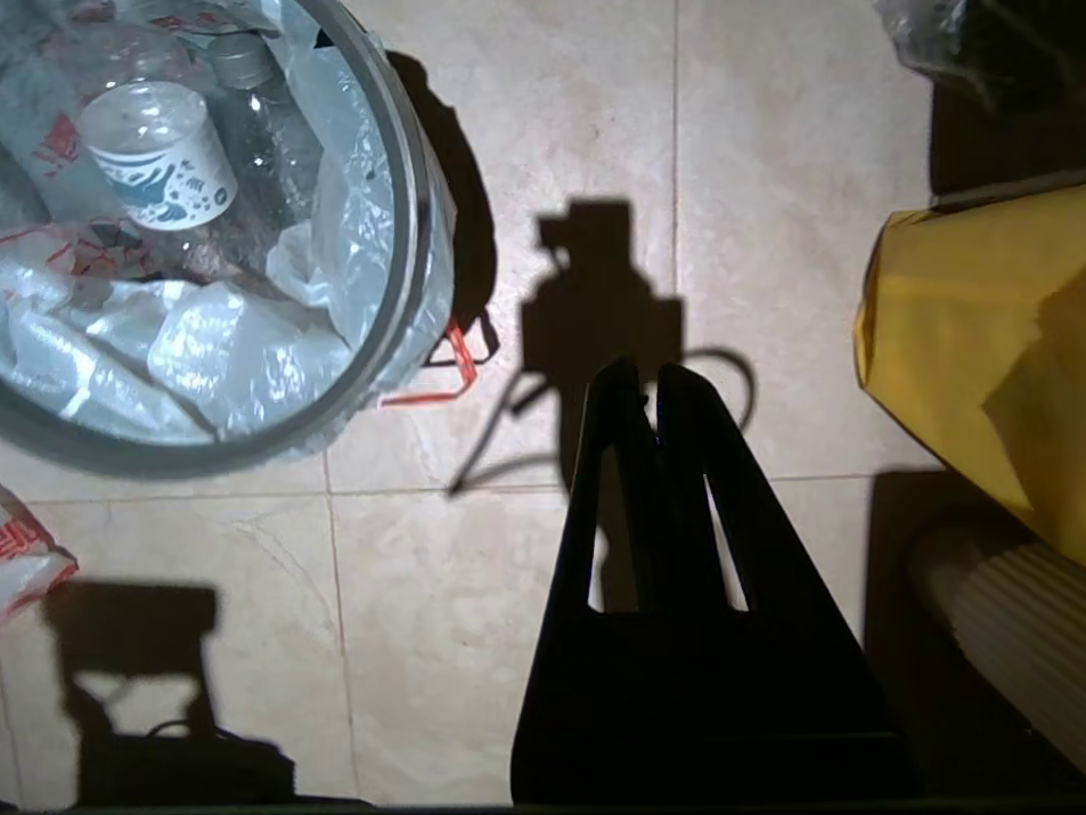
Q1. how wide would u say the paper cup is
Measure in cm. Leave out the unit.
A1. 6.1

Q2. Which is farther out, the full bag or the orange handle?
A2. orange handle

